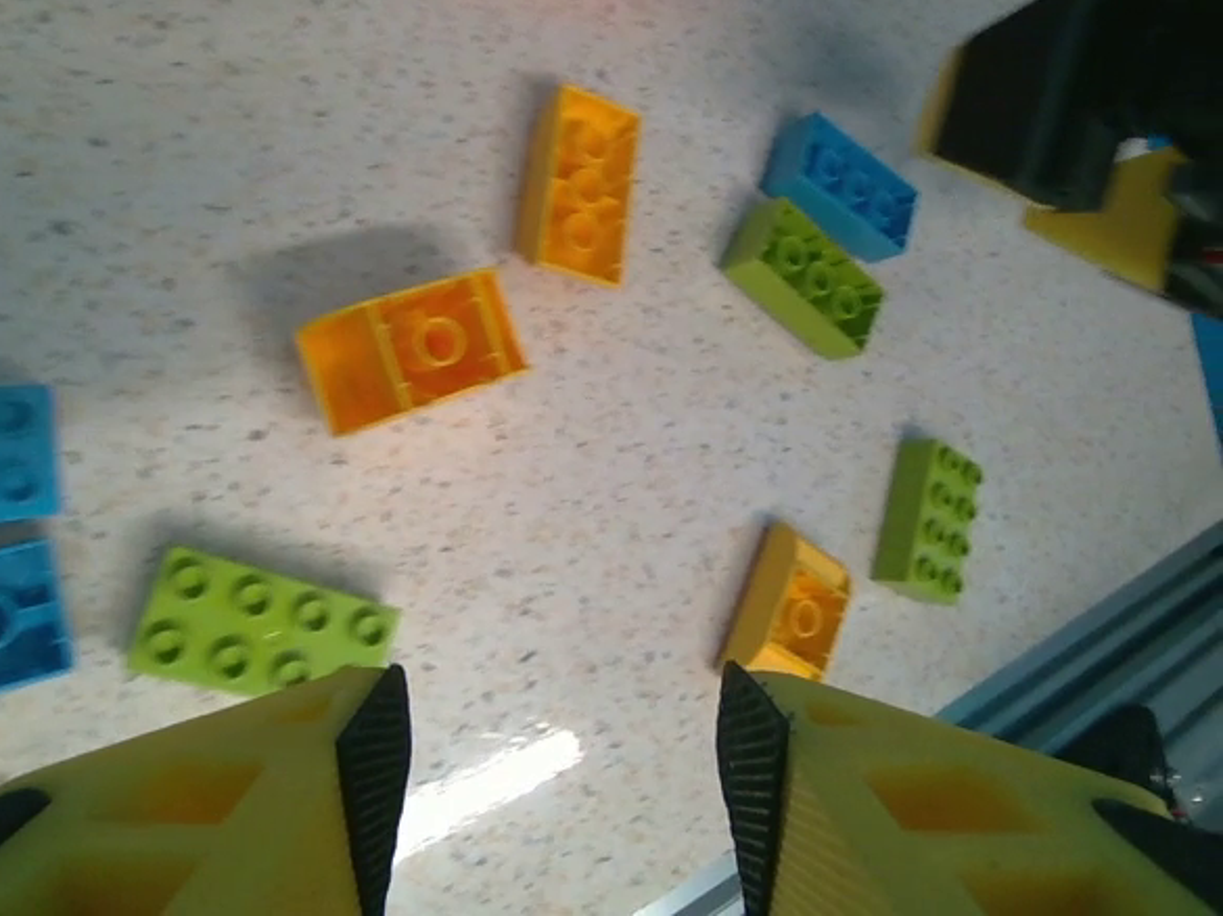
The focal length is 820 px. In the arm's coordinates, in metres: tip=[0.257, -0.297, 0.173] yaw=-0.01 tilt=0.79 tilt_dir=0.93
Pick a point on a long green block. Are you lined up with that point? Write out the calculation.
Long green block: at (262, 624)
Spot straight below the gripper: (298, 607)
Offset right in the picture: about -0.009 m
Offset up in the picture: about -0.004 m
Picture right, in the arm's axes = (cos(yaw), sin(yaw)) = (cos(-0.01), sin(-0.01)) = (1.000, -0.010)
Picture up, in the arm's axes = (-sin(yaw), cos(yaw)) = (0.010, 1.000)
Move = offset right * picture right + offset up * picture up = -0.009 * (1.000, -0.010) + (-0.004) * (0.010, 1.000) = (-0.009, -0.004) m
New position = tip + move = (0.257, -0.297) + (-0.009, -0.004) = (0.248, -0.301) m
Distance to move = sqrt((-0.009)^2 + (-0.004)^2) = 0.010 m
Lined up (within 0.02 m)? 0.010 < 0.02, so yes
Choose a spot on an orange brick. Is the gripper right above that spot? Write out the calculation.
Orange brick: at (437, 348)
Spot straight below the gripper: (298, 607)
Offset right in the picture: about 0.030 m
Offset up in the picture: about 0.069 m
Picture right, in the arm's axes = (cos(yaw), sin(yaw)) = (cos(-0.01), sin(-0.01)) = (1.000, -0.010)
Picture up, in the arm's axes = (-sin(yaw), cos(yaw)) = (0.010, 1.000)
Move = offset right * picture right + offset up * picture up = 0.030 * (1.000, -0.010) + 0.069 * (0.010, 1.000) = (0.031, 0.069) m
New position = tip + move = (0.257, -0.297) + (0.031, 0.069) = (0.288, -0.228) m
Distance to move = sqrt(0.031^2 + 0.069^2) = 0.076 m
Lined up (within 0.02 m)? 0.076 >= 0.02, so no
